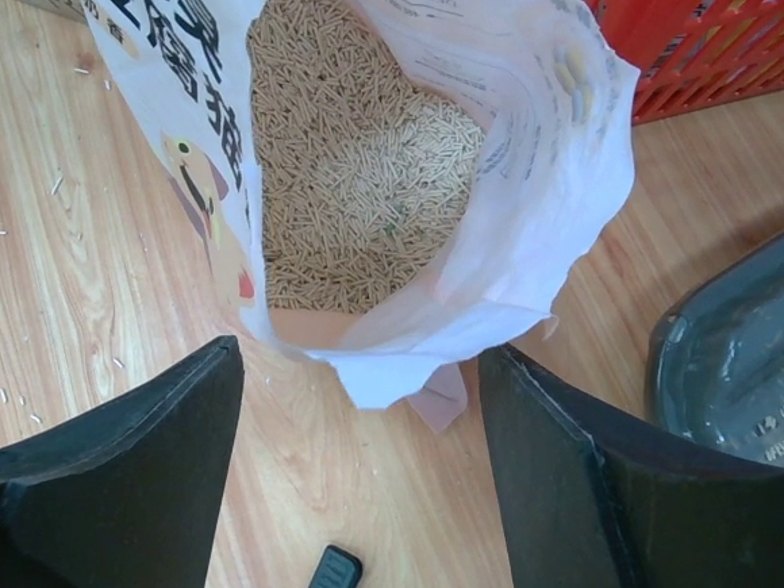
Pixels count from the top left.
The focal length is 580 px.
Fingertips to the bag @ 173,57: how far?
101 mm
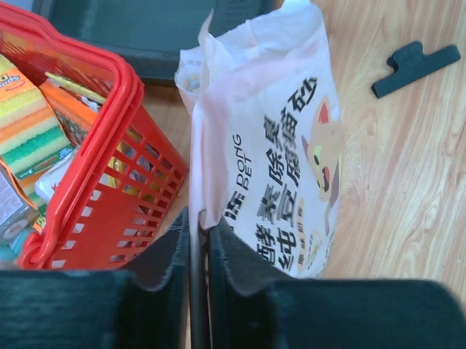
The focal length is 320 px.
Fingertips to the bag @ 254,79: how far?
75 mm
